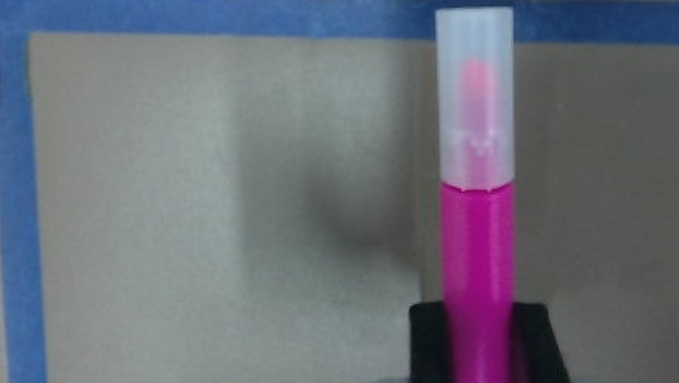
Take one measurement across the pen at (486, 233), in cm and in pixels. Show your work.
Real size: about 1.5 cm
Edge pixels: (441, 234), (512, 233)
Apparent size = sqrt((512 - 441)^2 + (234 - 233)^2) = 71 px
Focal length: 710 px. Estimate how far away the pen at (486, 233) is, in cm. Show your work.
Distance = focal length * real size / apparent size = 710 * 1.5 / 71 = 15.0 cm
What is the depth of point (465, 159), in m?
0.147
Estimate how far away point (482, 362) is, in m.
0.145
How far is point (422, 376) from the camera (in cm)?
12.7
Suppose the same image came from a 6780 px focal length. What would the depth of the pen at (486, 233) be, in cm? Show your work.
Distance = focal length * real size / apparent size = 6780 * 1.5 / 71 = 143.2 cm
